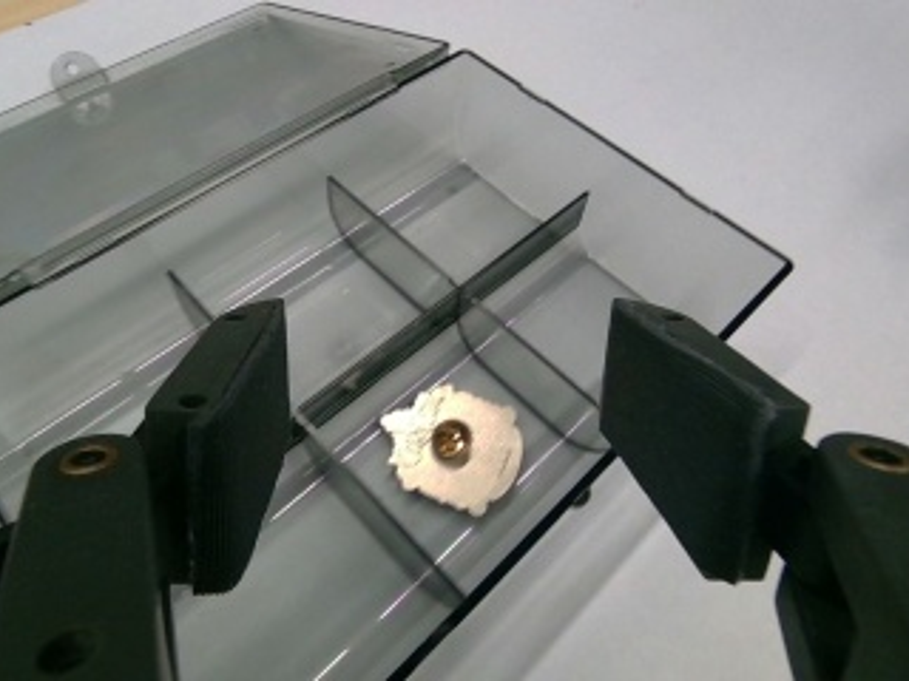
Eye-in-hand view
Prompt: Is the silver pin badge more than 0.06 m wide, edge to edge?
Response: Nope

Prompt: how far away is the silver pin badge from the camera in this shot
Answer in meters. Digits only.
Response: 0.175

